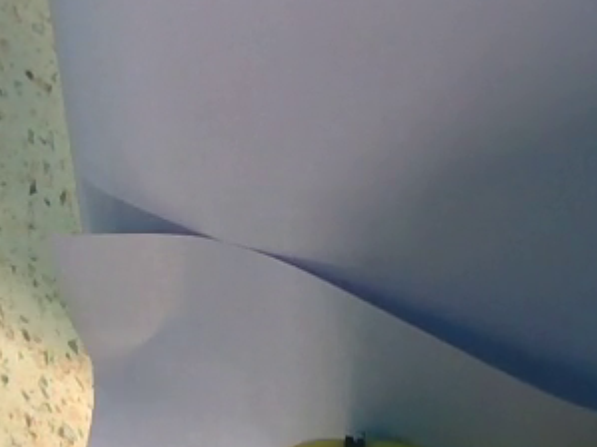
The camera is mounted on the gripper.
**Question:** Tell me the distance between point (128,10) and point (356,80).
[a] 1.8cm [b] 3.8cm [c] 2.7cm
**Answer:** b

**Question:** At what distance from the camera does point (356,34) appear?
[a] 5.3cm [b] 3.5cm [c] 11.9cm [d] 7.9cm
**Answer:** d

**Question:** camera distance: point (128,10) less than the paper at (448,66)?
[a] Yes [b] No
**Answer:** b

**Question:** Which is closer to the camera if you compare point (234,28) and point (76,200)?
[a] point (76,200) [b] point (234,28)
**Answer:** b

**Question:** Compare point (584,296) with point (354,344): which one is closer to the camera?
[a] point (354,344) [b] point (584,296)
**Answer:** b

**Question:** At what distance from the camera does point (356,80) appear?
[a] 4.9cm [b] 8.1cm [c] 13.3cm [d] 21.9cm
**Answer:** b

